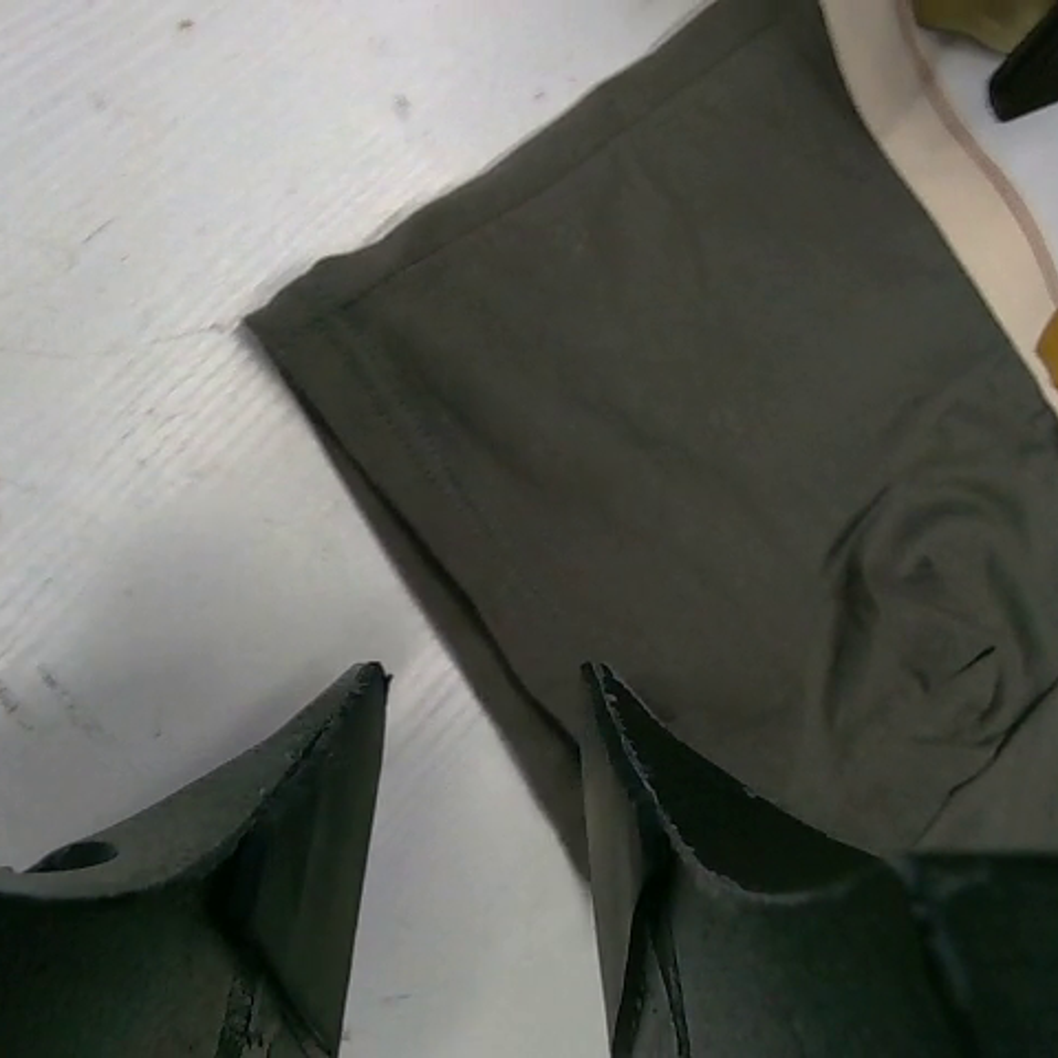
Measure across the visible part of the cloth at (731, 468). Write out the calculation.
Physical span ≈ 23.0 cm
Endpoints: (521, 147), (976, 843)
Apparent span = √((976 − 521)² + (843 − 147)²) = 832 px
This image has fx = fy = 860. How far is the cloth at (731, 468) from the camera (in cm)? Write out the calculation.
Depth = focal length × physical span / apparent span = 860 × 23.0 / 832 = 23.8 cm
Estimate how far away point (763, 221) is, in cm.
22.8
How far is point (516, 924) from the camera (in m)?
0.200
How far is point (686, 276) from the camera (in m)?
0.219
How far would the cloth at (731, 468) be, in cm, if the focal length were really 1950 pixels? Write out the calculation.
Depth = focal length × physical span / apparent span = 1950 × 23.0 / 832 = 53.9 cm
